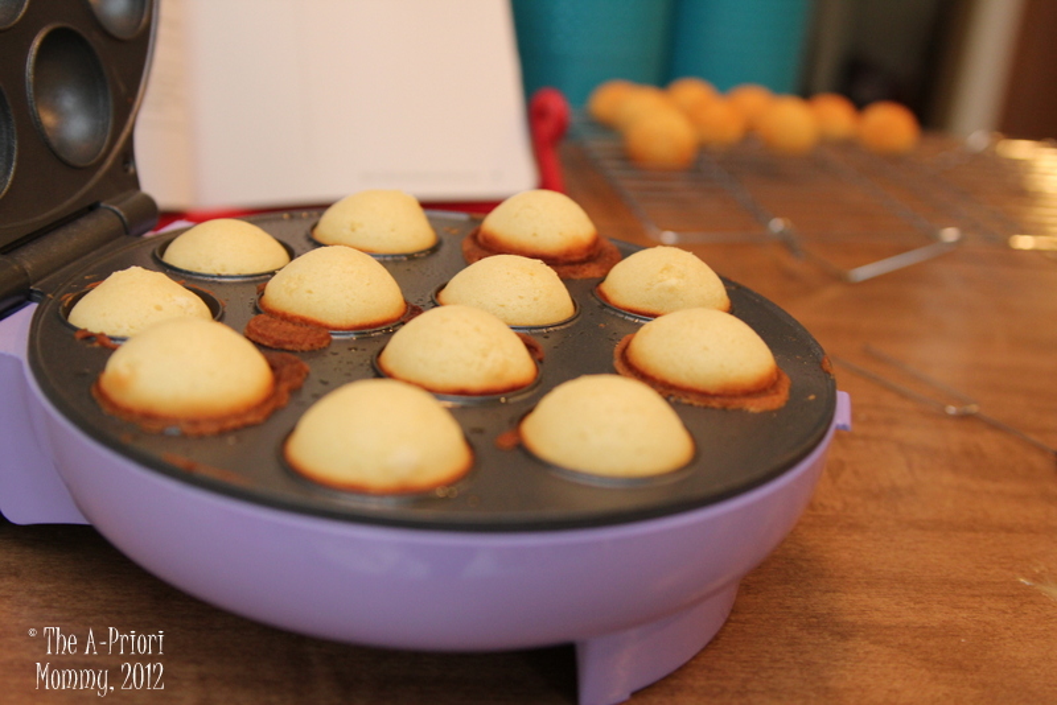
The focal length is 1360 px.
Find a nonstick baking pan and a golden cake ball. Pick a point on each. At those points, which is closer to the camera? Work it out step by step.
Nonstick baking pan: pixel (485, 423), depth ≈ 34.2 cm
Golden cake ball: pixel (378, 440), depth ≈ 30.8 cm
Depths: 30.8 < 34.2
Answer: golden cake ball
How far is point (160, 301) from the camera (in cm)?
38.0
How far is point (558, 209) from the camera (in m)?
0.47
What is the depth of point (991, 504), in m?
0.46
